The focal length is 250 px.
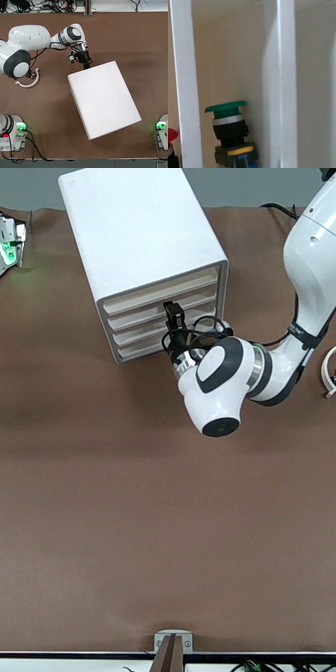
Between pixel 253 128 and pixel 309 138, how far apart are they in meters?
0.07

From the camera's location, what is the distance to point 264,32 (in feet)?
0.59

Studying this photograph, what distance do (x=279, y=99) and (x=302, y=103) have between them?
9.2cm

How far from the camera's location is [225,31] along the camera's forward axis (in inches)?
9.65

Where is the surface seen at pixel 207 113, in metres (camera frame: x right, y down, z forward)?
(-0.043, 0.028, 0.235)

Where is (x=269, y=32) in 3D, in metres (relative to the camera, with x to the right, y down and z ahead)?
(0.011, -0.035, 0.175)

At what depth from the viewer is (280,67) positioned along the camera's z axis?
6.58 inches

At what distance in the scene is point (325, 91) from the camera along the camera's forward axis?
231 millimetres

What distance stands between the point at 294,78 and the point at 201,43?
0.17 metres

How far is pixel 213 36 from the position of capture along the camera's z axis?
0.903 feet

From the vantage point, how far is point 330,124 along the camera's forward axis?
0.23 meters

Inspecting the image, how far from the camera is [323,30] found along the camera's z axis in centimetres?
22.5

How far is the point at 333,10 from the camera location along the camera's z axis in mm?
214

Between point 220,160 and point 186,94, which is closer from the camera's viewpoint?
point 186,94

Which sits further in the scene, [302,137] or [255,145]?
[302,137]

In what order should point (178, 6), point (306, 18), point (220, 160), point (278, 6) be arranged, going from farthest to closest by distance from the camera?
point (306, 18) > point (220, 160) > point (278, 6) > point (178, 6)

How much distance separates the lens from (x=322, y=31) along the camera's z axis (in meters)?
0.23

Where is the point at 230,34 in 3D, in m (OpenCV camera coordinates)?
(-0.021, -0.047, 0.236)

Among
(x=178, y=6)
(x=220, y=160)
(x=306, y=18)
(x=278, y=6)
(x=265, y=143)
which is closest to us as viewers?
(x=178, y=6)

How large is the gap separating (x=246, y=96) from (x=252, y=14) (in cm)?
7.1

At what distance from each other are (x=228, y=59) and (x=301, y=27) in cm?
7.7

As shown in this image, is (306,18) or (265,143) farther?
(306,18)

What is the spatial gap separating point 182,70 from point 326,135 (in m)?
0.15
